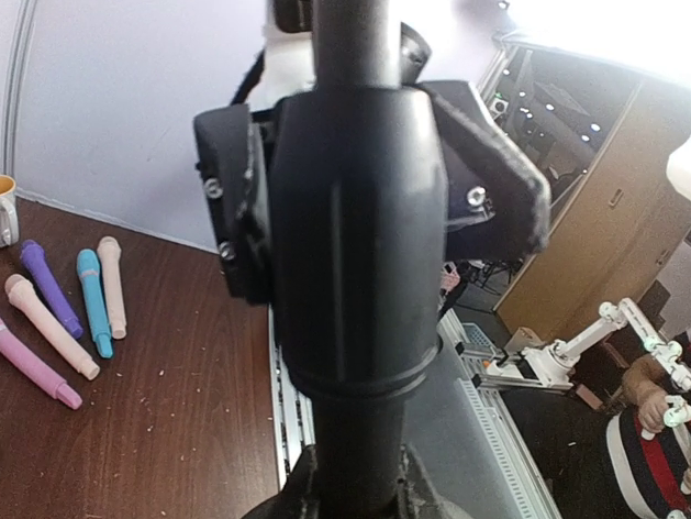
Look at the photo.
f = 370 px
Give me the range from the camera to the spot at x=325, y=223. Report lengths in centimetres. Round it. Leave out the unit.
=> 5
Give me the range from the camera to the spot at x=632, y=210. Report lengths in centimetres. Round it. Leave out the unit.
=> 210
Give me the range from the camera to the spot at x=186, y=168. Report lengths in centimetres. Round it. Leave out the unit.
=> 77
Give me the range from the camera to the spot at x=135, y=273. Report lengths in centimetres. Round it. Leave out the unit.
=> 65
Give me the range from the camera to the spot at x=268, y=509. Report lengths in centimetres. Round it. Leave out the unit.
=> 6
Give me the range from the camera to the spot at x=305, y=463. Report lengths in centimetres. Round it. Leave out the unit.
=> 8
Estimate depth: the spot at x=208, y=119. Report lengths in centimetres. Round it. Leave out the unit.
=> 10
